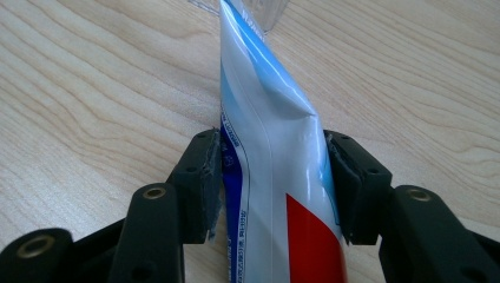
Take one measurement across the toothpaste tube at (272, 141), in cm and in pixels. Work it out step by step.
Actual size: about 3.3 cm
Edges: (223, 144), (323, 138)
Size in pixels = sqrt((323 - 223)^2 + (144 - 138)^2) = 100 px
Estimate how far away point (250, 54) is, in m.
0.080
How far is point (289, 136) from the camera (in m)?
0.081
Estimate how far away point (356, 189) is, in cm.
7.0
